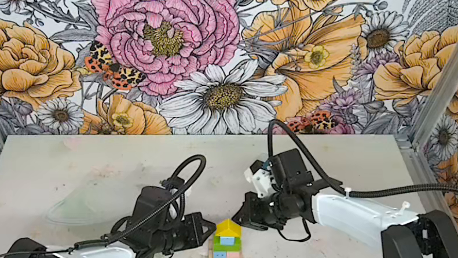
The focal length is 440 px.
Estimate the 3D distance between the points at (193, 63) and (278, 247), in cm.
49.0
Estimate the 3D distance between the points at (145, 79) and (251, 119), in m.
0.317
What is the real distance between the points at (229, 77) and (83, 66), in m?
0.366
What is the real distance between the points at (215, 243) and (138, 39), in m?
0.505
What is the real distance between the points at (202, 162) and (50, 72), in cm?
55.6
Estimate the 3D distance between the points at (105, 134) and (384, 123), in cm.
79.8
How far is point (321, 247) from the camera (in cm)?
101.9
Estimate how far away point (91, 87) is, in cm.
113.7
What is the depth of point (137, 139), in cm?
125.9
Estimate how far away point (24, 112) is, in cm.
119.3
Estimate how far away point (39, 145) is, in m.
1.220
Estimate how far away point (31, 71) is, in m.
1.096
